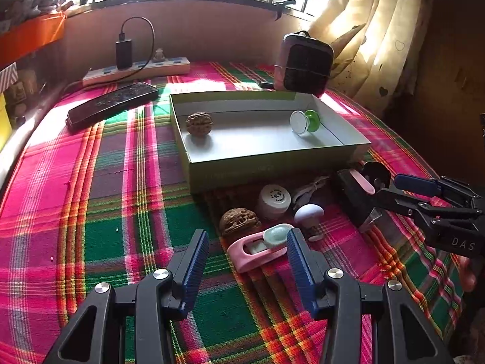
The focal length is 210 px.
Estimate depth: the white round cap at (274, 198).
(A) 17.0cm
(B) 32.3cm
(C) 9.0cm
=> A
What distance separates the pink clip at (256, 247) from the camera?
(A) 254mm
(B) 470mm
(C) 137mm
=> C
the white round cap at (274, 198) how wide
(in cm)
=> 2.6cm
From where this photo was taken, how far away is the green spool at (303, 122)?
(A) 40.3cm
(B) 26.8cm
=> B
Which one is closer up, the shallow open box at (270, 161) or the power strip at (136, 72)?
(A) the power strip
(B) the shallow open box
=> B
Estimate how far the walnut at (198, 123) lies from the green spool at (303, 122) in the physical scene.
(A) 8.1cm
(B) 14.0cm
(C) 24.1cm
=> B
